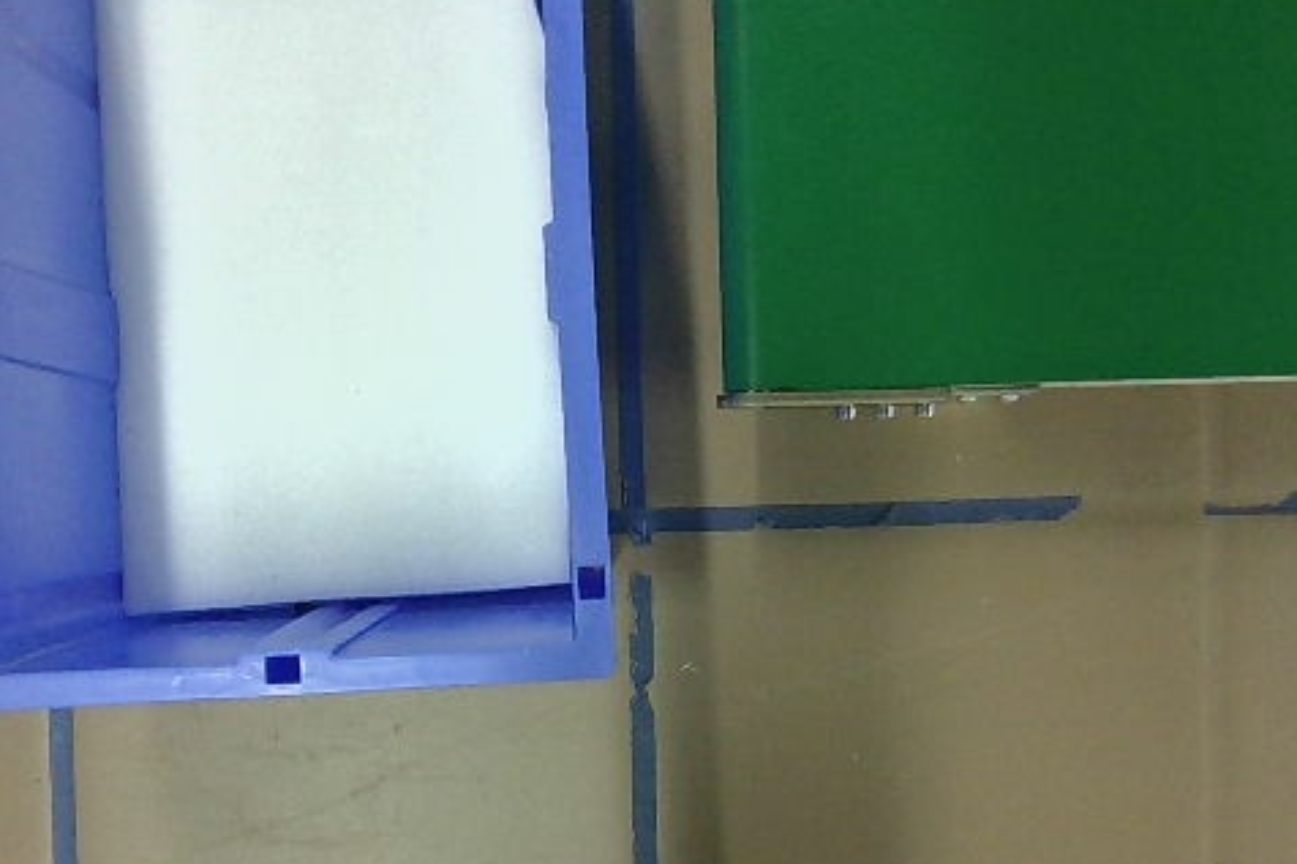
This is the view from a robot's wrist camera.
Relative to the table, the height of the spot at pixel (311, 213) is 35 millimetres.
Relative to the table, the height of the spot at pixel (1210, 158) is 70 millimetres.
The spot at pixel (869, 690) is 0 millimetres above the table.
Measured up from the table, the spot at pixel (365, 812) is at 0 millimetres.
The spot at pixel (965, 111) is 71 millimetres above the table.
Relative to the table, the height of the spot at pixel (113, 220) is 36 millimetres.
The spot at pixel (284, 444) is 36 millimetres above the table.
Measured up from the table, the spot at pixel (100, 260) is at 43 millimetres.
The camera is 524 millimetres above the table.
